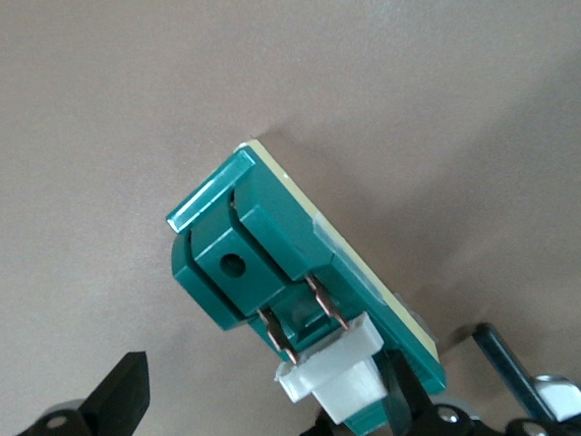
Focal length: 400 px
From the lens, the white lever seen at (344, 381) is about 5.2 in away.
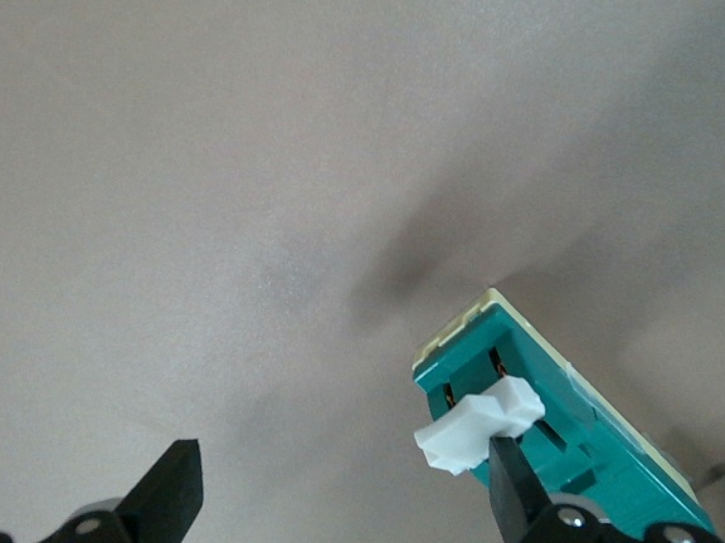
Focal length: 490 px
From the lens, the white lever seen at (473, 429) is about 5.7 in away.
